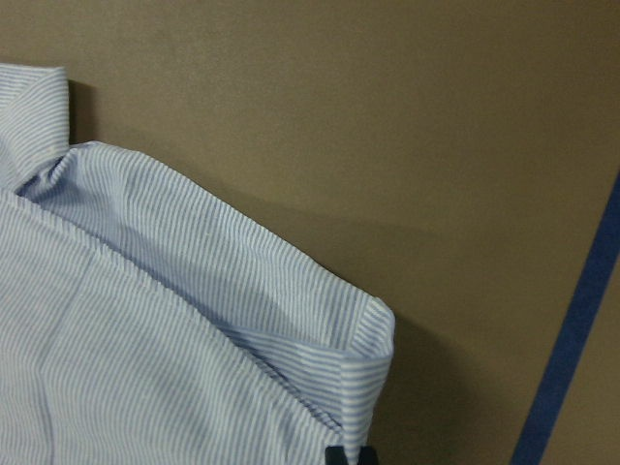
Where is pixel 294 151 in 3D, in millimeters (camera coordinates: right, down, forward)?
(-8, -36, 206)

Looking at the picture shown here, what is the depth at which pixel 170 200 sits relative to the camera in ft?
0.70

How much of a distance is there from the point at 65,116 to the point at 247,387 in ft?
0.53

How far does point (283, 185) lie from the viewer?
0.676 feet

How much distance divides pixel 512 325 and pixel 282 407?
98mm

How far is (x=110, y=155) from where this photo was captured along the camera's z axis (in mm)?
217

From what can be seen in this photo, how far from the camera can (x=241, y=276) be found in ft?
0.67

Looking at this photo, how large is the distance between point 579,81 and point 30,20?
0.28 meters

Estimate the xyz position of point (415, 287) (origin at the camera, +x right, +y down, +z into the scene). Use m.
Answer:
(0.044, 0.024, 0.189)

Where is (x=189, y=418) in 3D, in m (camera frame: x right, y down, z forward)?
(-0.051, 0.078, 0.187)

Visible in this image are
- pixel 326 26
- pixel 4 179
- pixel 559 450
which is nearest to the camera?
pixel 559 450

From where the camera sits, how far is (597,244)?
0.565ft

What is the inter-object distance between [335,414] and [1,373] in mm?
158

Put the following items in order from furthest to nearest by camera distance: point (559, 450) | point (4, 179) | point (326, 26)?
1. point (4, 179)
2. point (326, 26)
3. point (559, 450)

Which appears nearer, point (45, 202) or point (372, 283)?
point (372, 283)

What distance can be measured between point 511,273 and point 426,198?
0.04 metres

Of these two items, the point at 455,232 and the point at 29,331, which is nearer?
the point at 455,232

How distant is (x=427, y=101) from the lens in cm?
19.1

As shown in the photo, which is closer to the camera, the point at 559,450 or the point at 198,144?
the point at 559,450

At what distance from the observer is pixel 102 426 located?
19.5 centimetres

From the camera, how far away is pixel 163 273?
212 millimetres

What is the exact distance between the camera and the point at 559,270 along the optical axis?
6.90 inches

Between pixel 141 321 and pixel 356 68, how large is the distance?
0.487 ft
